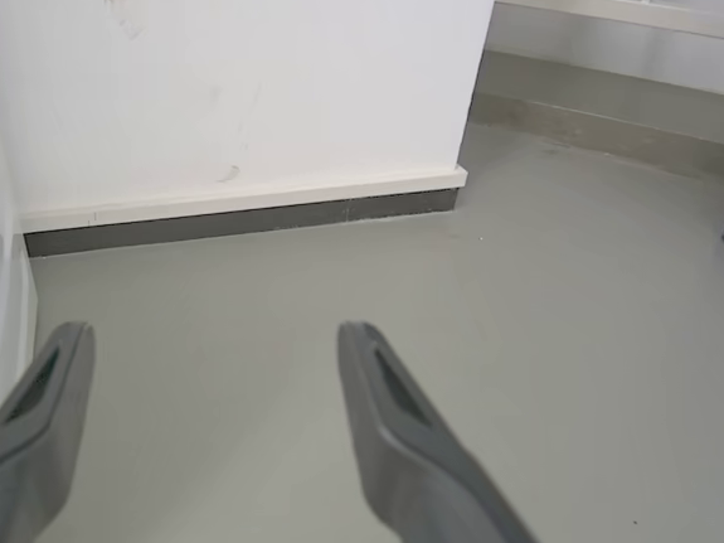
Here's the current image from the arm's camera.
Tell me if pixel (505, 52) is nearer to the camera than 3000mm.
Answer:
yep
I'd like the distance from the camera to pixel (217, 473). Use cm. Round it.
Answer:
61cm
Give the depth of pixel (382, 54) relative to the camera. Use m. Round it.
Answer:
0.87m
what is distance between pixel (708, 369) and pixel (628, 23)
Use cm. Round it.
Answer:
87cm
